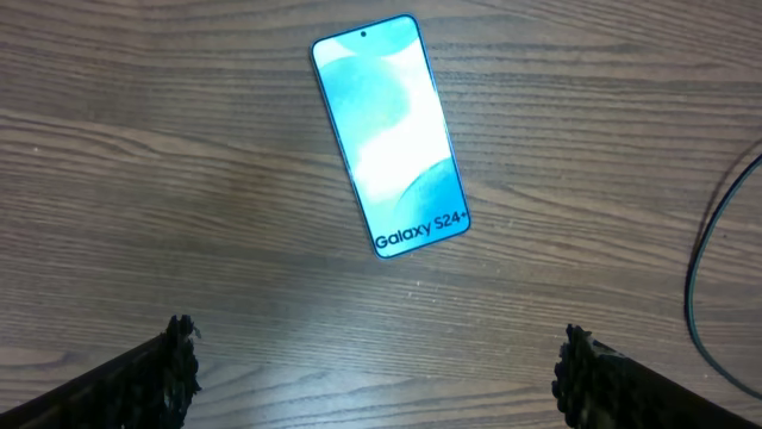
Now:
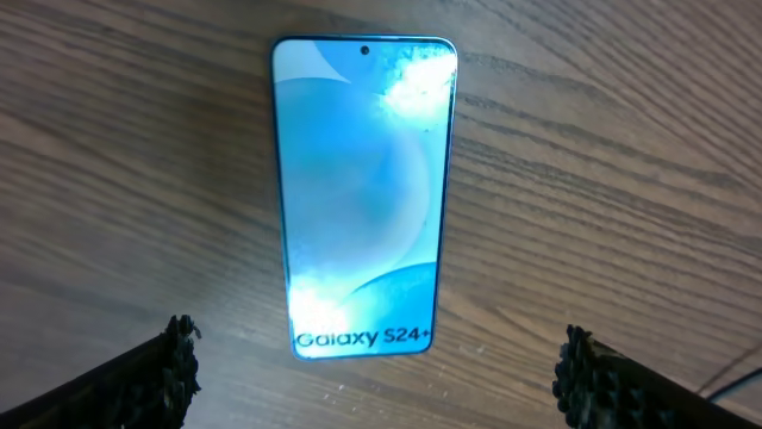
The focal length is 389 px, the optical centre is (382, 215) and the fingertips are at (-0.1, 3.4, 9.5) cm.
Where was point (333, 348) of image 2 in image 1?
[403, 244]
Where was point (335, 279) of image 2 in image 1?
[388, 189]
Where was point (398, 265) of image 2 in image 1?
[424, 168]
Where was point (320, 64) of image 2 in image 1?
[340, 49]
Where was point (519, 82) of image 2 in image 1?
[461, 26]
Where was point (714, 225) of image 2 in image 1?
[639, 81]
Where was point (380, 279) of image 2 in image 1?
[417, 181]
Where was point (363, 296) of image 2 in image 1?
[409, 197]
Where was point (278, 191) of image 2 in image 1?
[336, 138]
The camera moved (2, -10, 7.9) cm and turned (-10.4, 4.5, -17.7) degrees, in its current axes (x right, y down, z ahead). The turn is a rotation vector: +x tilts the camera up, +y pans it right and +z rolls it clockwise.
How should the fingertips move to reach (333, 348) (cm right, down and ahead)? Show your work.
Same point in image 1: (403, 244)
Lens distortion: small
Without the rotation = (403, 244) rotated by (10.4, -4.5, 17.7) degrees = (374, 175)
Parallax in y = 175 − 348 = -173 px
Pixels from centre = 175 − 215 = -40 px
Depth = (focal length × move down − pixels from centre × move ahead) / parallax = (389 × (-10) − (-40) × 7.9) / (-173) = (-3890 − (-316)) / (-173) = -3574 / (-173) = 20.7 cm
Right of the camera = (x − centre x) × depth / focal length = (333 − 382) × 20.7 / 389 = -2.6 cm
Down from the camera = (y − centre y) × depth / focal length = (348 − 215) × 20.7 / 389 = 7.1 cm
Offset = (right, down, depth) − fingertips = (-2.6, 7.1, 20.7) − (-0.1, 3.4, 9.5) = (-2.5, 3.7, 11.2) cm
Between the fingers? no
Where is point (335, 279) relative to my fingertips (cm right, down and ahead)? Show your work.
Same point in image 1: (388, 189)
Lens distortion: small
Without the rotation = (388, 189) rotated by (10.4, -4.5, 17.7) degrees = (376, 116)
Parallax in y = 116 − 279 = -163 px
Pixels from centre = 116 − 215 = -99 px
Depth = (focal length × move down − pixels from centre × move ahead) / parallax = (389 × (-10) − (-99) × 7.9) / (-163) = (-3890 − (-782.1)) / (-163) = -3107.9 / (-163) = 19.1 cm
Right of the camera = (x − centre x) × depth / focal length = (335 − 382) × 19.1 / 389 = -2.3 cm
Down from the camera = (y − centre y) × depth / focal length = (279 − 215) × 19.1 / 389 = 3.1 cm
Offset = (right, down, depth) − fingertips = (-2.3, 3.1, 19.1) − (-0.1, 3.4, 9.5) = (-2.2, -0.3, 9.6) cm
Between the fingers? no
